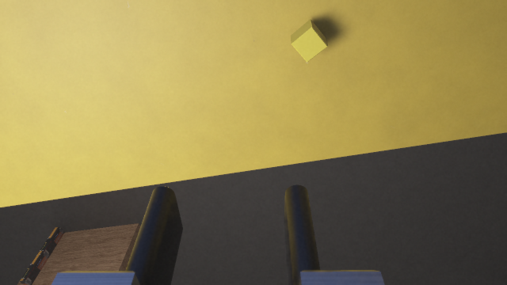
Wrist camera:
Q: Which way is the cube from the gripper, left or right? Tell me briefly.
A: Measured against the claw, the cube lies right.
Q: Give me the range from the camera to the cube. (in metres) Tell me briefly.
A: Along the camera's viewing axis, the cube is 0.368 m out.
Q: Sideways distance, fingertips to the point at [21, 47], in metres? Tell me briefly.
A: Taken left-right from the claw, the point at [21, 47] is located 0.284 m left.
